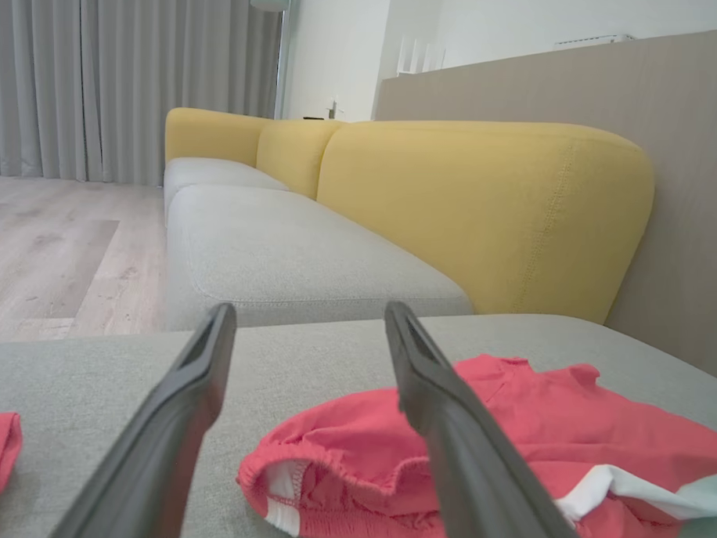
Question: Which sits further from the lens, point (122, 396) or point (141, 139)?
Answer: point (141, 139)

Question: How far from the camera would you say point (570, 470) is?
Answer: 232 mm

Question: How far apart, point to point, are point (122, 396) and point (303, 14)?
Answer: 3218 mm

